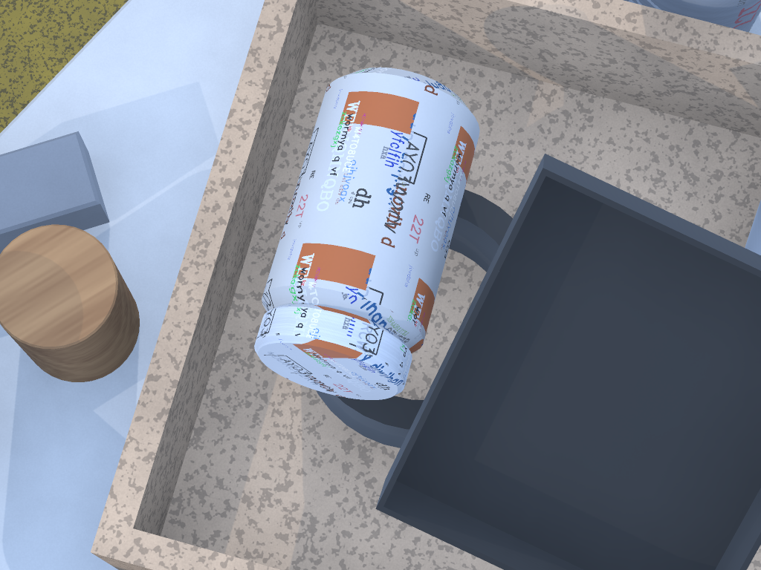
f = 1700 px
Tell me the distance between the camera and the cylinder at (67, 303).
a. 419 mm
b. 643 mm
b. 643 mm
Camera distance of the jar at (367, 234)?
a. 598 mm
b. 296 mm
a. 598 mm
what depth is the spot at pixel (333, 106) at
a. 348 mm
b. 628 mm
b. 628 mm
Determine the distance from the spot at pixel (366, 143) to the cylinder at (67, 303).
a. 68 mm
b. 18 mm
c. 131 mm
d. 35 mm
c. 131 mm
